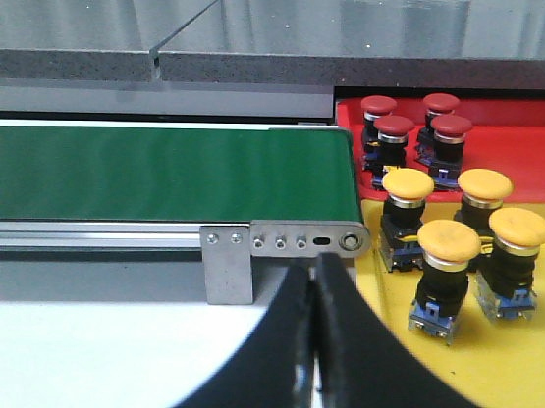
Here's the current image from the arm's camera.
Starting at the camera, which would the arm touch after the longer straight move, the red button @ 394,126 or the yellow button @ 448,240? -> the red button
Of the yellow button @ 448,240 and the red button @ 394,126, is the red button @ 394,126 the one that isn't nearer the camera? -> yes
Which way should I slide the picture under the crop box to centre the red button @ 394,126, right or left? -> left
